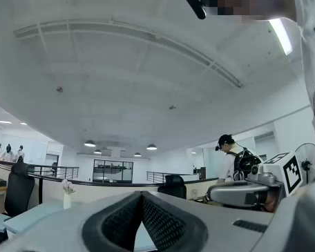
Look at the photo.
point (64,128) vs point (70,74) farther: Point (64,128)
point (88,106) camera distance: 3.59 meters
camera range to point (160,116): 4.71 meters
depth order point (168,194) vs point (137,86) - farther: Point (137,86)
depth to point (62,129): 3.47 meters
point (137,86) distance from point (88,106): 2.19 meters
